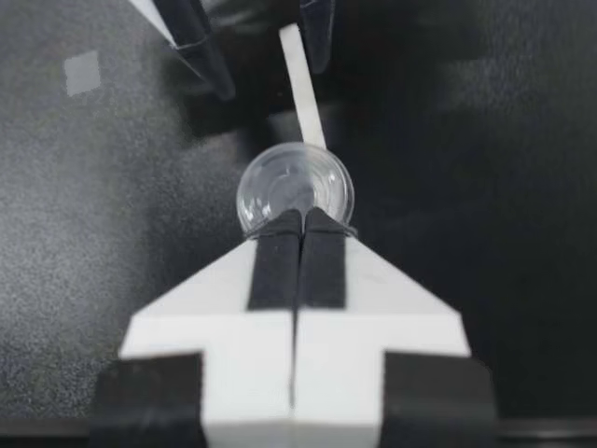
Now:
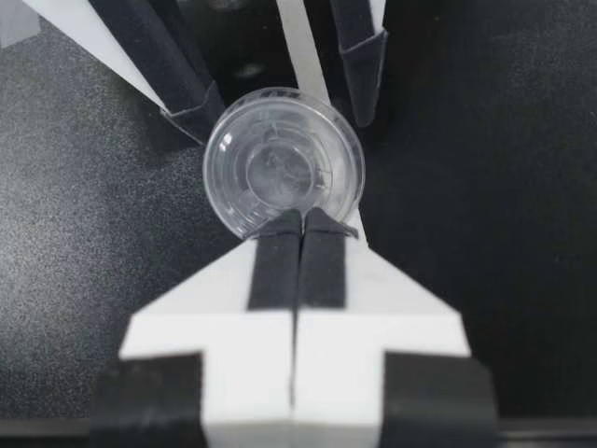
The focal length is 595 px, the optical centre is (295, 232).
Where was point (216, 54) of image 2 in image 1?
[241, 111]
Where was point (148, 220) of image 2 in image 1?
[181, 237]
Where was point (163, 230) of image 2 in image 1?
[193, 244]
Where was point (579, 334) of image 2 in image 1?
[506, 333]
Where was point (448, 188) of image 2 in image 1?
[413, 220]
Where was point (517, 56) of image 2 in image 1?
[467, 125]
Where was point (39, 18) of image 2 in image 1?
[100, 75]
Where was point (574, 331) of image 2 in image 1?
[502, 331]
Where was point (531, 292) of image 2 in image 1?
[471, 301]
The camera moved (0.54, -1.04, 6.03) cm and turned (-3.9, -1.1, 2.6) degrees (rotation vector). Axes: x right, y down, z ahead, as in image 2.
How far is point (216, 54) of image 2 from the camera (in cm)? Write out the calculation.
In image 1: (241, 111)
Lens distortion: small
Without the rotation = (241, 111) rotated by (3.9, 1.1, -2.6) degrees = (245, 71)
Parallax in x = 245 - 216 = 29 px
Pixels from centre = 245 - 295 = -50 px
Depth = (focal length * move right - pixels from centre * move ahead) / parallax = (595 * 0.54 - (-50) * 6.03) / 29 = (321.3 - (-301.5)) / 29 = 622.8 / 29 = 21.5 cm
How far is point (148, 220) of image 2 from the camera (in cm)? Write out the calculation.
In image 1: (181, 237)
Lens distortion: small
Without the rotation = (181, 237) rotated by (3.9, 1.1, -2.6) degrees = (192, 201)
Parallax in x = 192 - 148 = 44 px
Pixels from centre = 192 - 295 = -103 px
Depth = (focal length * move right - pixels from centre * move ahead) / parallax = (595 * 0.54 - (-103) * 6.03) / 44 = (321.3 - (-621.09)) / 44 = 942.39 / 44 = 21.4 cm
